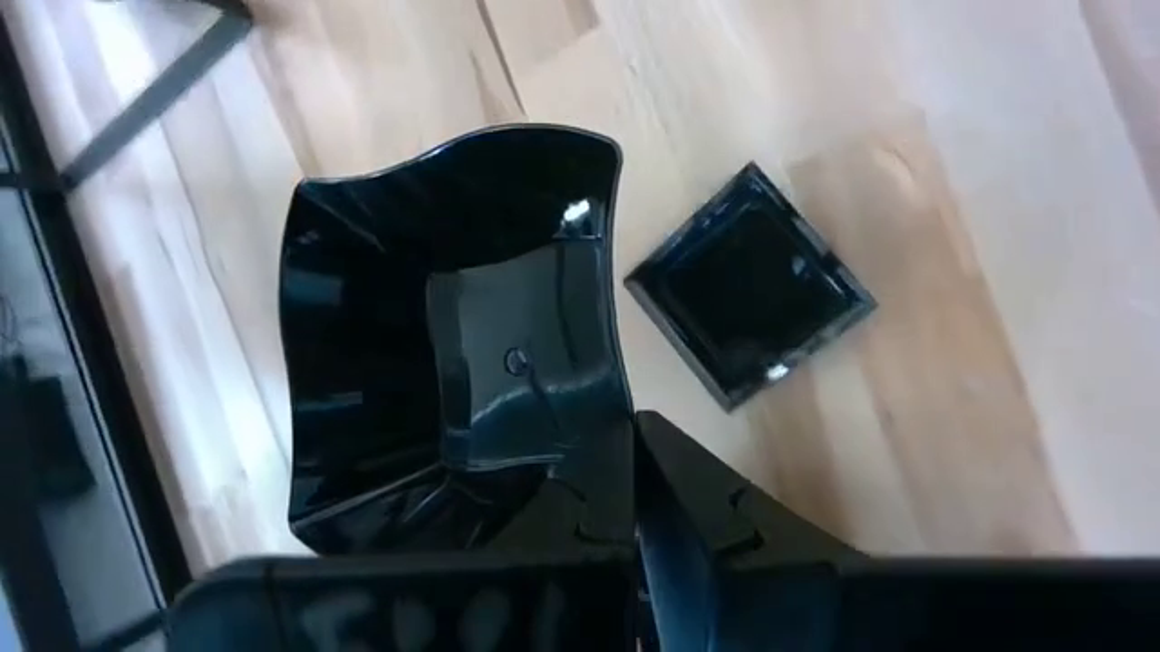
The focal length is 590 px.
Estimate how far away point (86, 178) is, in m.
0.394
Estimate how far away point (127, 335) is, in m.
0.398
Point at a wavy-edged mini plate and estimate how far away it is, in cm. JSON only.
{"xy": [454, 345], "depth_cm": 14.9}
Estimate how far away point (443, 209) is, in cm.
12.9
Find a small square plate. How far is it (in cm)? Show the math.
Position in the image: (751, 283)
Edges: (676, 350), (815, 232)
Span in the image = √((815 − 676)² + (350 − 232)²) = 182 px
Real span ≈ 6.3 cm
Depth = focal length × real span ÷ span in the image = 590 × 6.3 ÷ 182 = 20.4 cm
